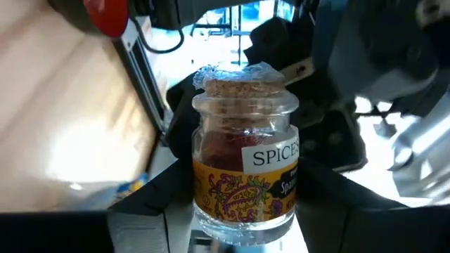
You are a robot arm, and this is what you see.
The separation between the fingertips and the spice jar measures 3.4 centimetres.
